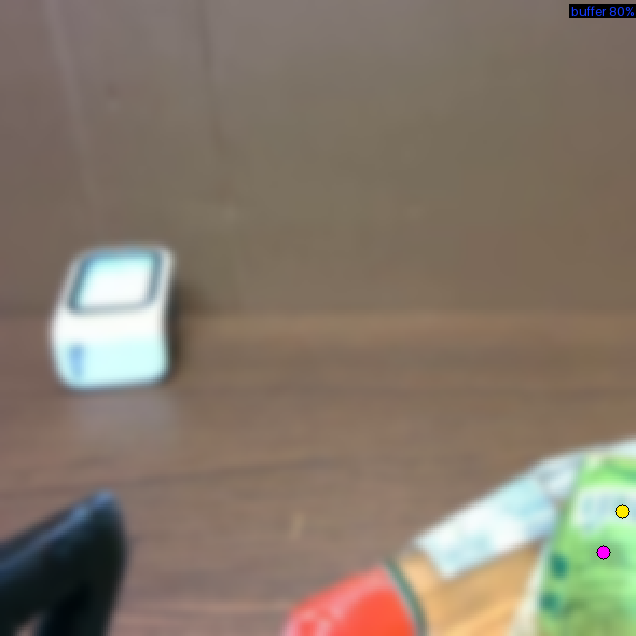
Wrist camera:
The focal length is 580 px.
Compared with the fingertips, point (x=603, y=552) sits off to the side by 8 centimetres to the right.
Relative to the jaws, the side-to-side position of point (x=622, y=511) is 9 centimetres to the right.
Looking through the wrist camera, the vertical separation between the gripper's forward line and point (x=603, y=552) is 10 centimetres down.
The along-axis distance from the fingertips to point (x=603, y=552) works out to 9 centimetres.
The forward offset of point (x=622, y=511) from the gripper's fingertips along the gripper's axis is 11 centimetres.
